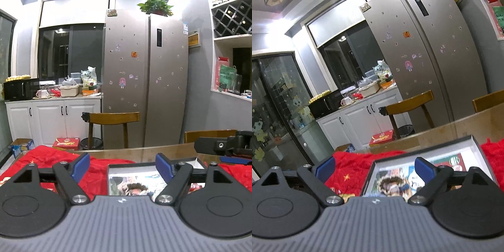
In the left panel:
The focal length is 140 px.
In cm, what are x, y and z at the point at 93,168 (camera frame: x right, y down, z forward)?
(-10.7, 14.1, 46.3)

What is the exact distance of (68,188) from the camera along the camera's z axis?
0.067 metres

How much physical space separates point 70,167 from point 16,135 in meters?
2.228

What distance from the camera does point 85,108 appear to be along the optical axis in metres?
1.754

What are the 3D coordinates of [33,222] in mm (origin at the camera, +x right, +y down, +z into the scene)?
(-36, 38, 38)

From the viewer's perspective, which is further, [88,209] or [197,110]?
[197,110]

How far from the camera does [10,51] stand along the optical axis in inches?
59.13

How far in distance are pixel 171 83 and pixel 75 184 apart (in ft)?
5.204

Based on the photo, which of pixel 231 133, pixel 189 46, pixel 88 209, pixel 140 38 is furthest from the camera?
pixel 189 46

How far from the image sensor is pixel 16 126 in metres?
1.634

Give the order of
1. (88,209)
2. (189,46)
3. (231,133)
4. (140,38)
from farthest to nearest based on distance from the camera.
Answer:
(189,46)
(140,38)
(231,133)
(88,209)

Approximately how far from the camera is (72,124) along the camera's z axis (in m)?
1.786

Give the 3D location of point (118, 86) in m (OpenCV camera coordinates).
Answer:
(-0.072, -0.388, 1.389)

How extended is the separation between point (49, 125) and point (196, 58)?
200.4 cm

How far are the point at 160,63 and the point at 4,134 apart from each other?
7.725 feet

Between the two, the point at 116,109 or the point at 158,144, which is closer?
the point at 116,109

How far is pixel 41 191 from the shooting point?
0.058m

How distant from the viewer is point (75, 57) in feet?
6.322

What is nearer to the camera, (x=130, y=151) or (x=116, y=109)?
(x=130, y=151)

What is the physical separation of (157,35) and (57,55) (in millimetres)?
1536

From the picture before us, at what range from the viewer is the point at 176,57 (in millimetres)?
1401

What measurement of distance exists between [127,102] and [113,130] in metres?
0.330

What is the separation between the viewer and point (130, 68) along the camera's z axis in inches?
53.13
